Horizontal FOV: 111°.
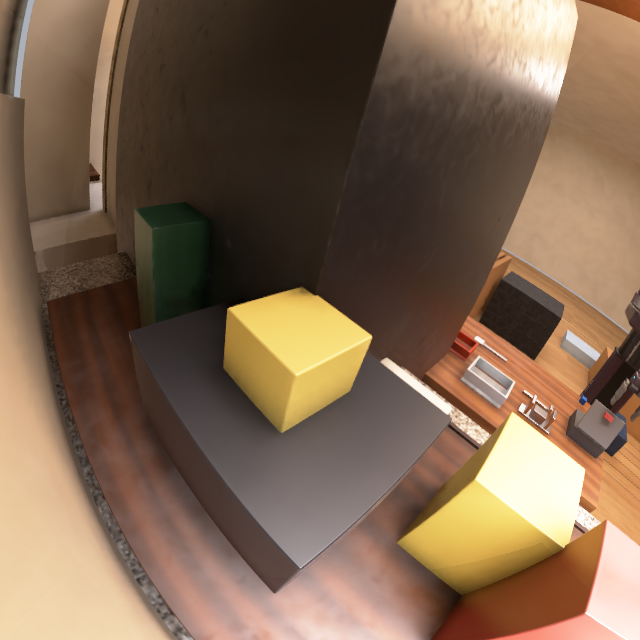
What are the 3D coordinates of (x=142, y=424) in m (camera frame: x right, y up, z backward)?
(-0.237, -0.140, -0.381)

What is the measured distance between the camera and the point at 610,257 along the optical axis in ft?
15.182

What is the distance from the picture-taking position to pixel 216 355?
31.6 cm

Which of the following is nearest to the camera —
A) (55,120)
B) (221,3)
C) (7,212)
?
(7,212)

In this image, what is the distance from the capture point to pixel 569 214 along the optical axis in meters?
5.037

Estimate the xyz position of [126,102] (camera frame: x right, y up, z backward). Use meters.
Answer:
(-0.494, 0.556, -0.610)

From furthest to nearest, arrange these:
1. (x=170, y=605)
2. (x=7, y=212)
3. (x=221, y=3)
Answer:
1. (x=221, y=3)
2. (x=7, y=212)
3. (x=170, y=605)

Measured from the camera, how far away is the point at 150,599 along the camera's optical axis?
24.0cm

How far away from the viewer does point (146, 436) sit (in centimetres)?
36.9

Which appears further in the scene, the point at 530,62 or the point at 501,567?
the point at 530,62

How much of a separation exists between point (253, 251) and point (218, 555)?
34.1 centimetres

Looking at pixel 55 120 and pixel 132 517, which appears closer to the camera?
pixel 132 517

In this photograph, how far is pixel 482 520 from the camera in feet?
0.773

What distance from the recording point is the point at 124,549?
27.8cm

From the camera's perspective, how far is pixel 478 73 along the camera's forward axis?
28.4 cm

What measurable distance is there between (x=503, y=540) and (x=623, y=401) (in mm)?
1752

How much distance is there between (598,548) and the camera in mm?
134

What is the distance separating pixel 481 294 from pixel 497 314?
1.328 feet

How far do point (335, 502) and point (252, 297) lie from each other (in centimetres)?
25.5

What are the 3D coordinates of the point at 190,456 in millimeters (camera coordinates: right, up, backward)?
(-116, -122, -262)

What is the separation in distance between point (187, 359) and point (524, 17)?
657 millimetres

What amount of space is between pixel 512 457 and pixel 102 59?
224.0 centimetres
